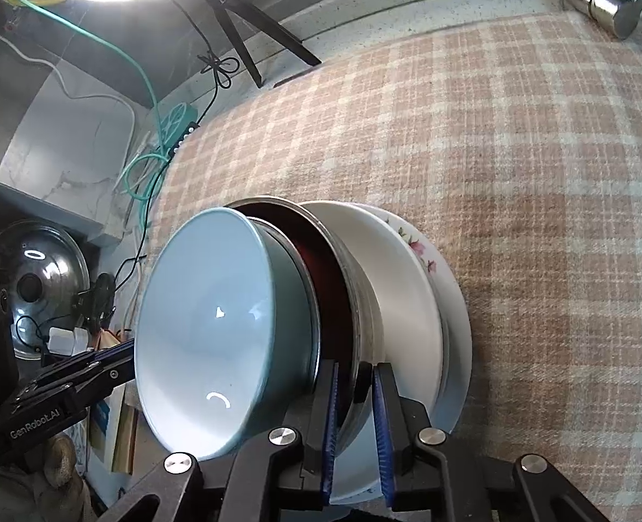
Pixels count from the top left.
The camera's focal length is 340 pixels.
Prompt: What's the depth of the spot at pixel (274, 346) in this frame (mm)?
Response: 100 millimetres

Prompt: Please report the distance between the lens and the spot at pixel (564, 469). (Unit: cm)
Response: 12.3 centimetres

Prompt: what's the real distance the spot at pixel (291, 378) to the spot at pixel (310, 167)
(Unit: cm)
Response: 22.0 centimetres

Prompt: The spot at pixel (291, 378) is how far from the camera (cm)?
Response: 10.7 centimetres

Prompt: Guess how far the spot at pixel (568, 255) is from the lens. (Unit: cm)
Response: 15.9 centimetres

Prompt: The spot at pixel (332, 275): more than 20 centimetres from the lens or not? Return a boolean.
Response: false

